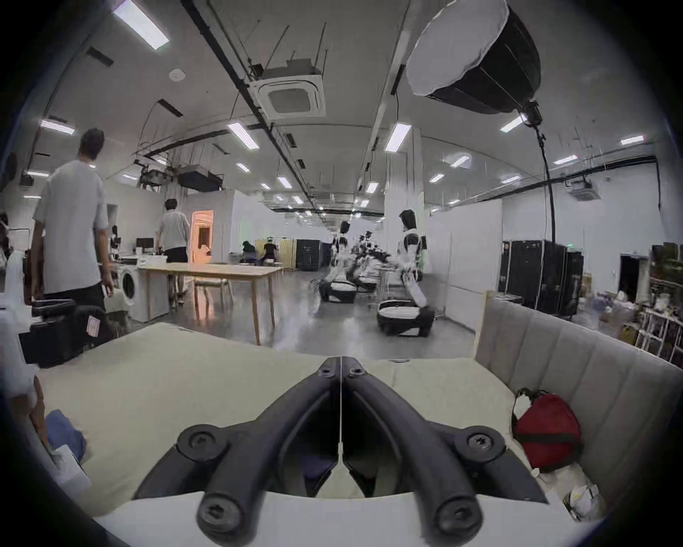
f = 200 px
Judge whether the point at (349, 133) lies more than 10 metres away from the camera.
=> No
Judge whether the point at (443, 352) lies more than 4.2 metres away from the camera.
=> No
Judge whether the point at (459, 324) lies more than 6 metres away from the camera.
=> No
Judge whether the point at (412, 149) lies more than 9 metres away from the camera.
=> No
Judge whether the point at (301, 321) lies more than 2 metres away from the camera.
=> Yes
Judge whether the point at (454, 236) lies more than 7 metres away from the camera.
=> No
